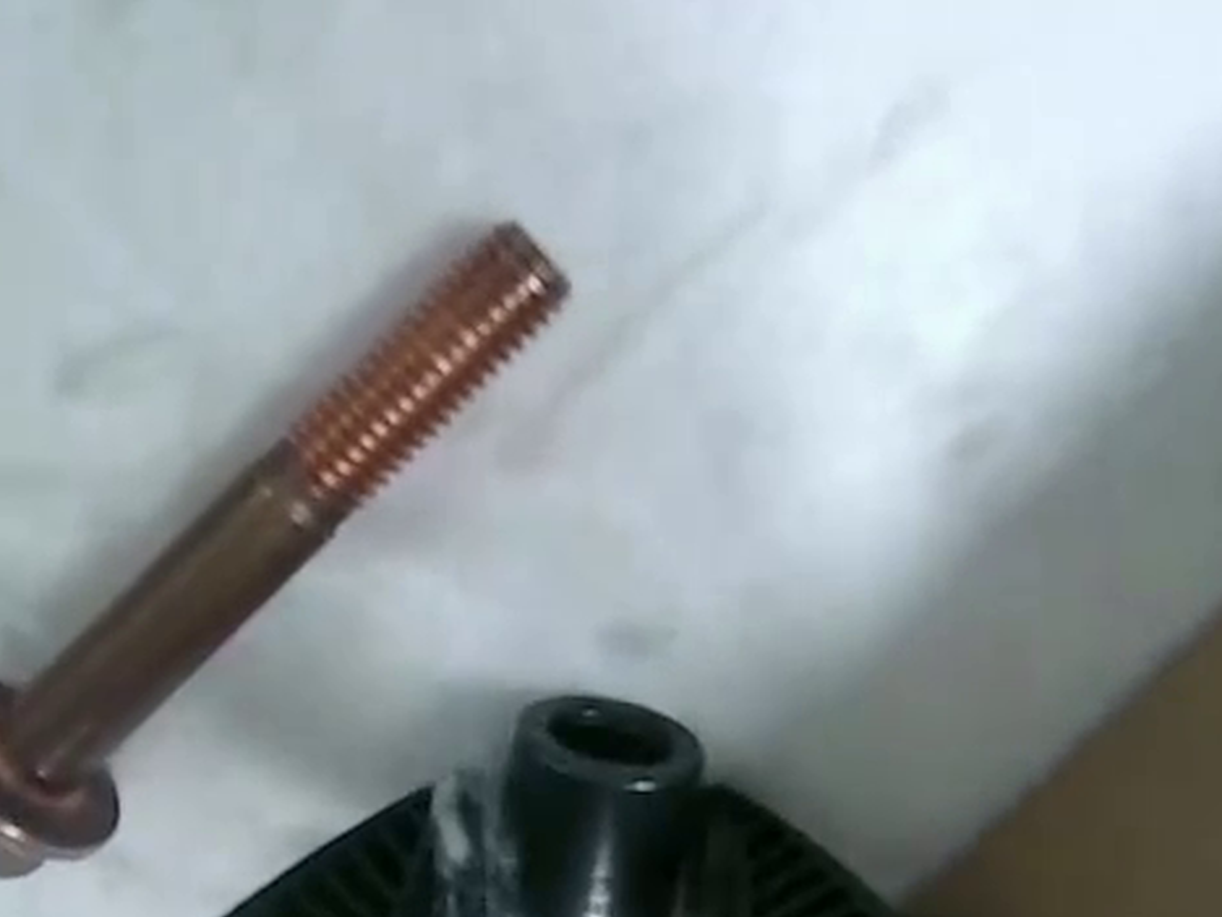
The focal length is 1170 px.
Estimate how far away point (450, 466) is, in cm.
10.5
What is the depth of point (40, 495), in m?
0.106
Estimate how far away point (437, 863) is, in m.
0.111
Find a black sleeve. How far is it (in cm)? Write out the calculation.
Location: (583, 907)
Endpoints: (483, 879), (674, 906)
Apparent size = sqrt((674 - 483)^2 + (906 - 879)^2) = 193 px
Actual size: about 1.8 cm
Distance from the camera = focal length * actual size / apparent size = 1170 * 1.8 / 193 = 10.9 cm
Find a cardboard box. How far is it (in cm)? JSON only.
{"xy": [1186, 881], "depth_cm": 9.4}
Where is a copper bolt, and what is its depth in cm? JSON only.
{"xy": [220, 586], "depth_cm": 9.9}
